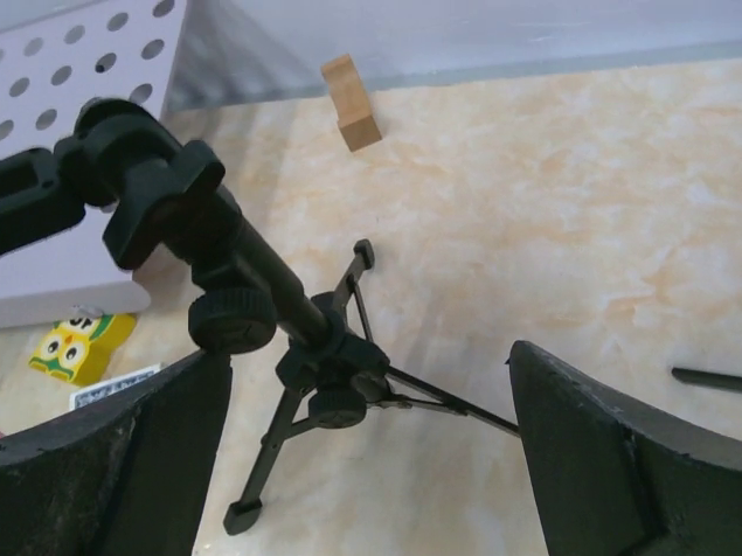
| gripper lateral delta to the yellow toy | Left: 200 millimeters. |
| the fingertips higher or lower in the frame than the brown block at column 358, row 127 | Lower. |
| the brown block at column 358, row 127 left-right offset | Left: 14 millimeters. |
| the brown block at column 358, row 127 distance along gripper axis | 231 millimeters. |
